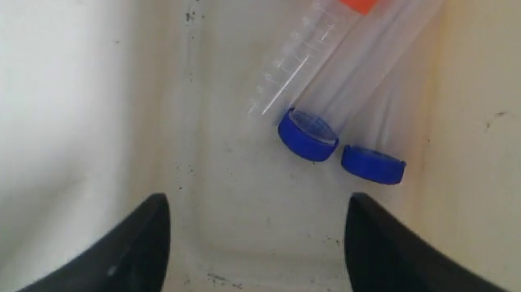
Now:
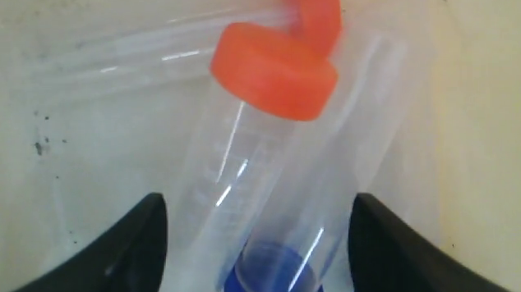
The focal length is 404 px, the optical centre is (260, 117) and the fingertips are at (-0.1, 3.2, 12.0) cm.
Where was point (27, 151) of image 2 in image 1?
[182, 15]
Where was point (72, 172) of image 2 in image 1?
[202, 38]
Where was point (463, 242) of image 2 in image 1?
[434, 140]
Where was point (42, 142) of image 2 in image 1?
[190, 13]
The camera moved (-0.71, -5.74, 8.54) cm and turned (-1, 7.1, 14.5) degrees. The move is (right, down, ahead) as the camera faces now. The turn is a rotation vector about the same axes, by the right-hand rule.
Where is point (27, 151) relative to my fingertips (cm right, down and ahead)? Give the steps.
Match in image 1: (182, 15)
Lens distortion: small
Without the rotation = (182, 15) rotated by (1, -7.1, -14.5) degrees = (103, 34)
Parallax in y = 34 − 151 = -117 px
Pixels from centre = 34 − 117 = -83 px
Depth = (focal length × move down − pixels from centre × move ahead) ÷ parallax = (404 × (-5.74) − (-83) × 8.54) ÷ (-117) = (-2318.96 − (-708.82)) ÷ (-117) = -1610.14 ÷ (-117) = 13.8 cm
Right of the camera = (x − centre x) × depth ÷ focal length = (27 − 260) × 13.8 ÷ 404 = -8.0 cm
Down from the camera = (y − centre y) × depth ÷ focal length = (151 − 117) × 13.8 ÷ 404 = 1.2 cm
Offset = (right, down, depth) − fingertips = (-8.0, 1.2, 13.8) − (-0.1, 3.2, 12.0) = (-7.9, -2.0, 1.8) cm
Between the fingers? no
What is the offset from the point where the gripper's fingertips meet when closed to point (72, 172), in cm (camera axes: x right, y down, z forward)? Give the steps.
Match in image 1: (202, 38)
Lens distortion: small
Without the rotation = (202, 38) rotated by (1, -7.1, -14.5) degrees = (130, 52)
Parallax in y = 52 − 172 = -120 px
Pixels from centre = 52 − 117 = -65 px
Depth = (focal length × move down − pixels from centre × move ahead) ÷ parallax = (404 × (-5.74) − (-65) × 8.54) ÷ (-120) = (-2318.96 − (-555.1)) ÷ (-120) = -1763.86 ÷ (-120) = 14.7 cm
Right of the camera = (x − centre x) × depth ÷ focal length = (72 − 260) × 14.7 ÷ 404 = -6.8 cm
Down from the camera = (y − centre y) × depth ÷ focal length = (172 − 117) × 14.7 ÷ 404 = 2.0 cm
Offset = (right, down, depth) − fingertips = (-6.8, 2.0, 14.7) − (-0.1, 3.2, 12.0) = (-6.7, -1.2, 2.7) cm
Between the fingers? no
